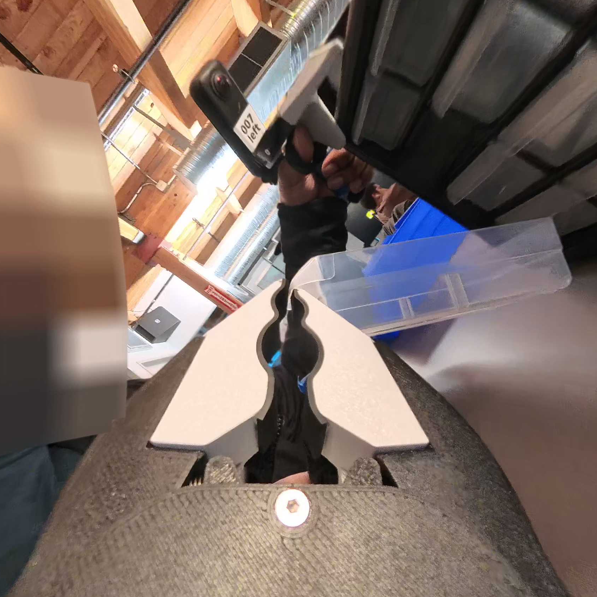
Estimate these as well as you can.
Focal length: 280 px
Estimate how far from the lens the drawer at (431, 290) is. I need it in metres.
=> 0.152 m
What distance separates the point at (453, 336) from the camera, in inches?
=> 11.9 in
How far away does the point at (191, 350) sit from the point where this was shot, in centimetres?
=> 8.9 cm
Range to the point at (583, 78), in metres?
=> 0.135 m
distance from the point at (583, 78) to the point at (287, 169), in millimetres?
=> 215 mm
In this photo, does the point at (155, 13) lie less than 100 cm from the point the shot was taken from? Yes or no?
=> no
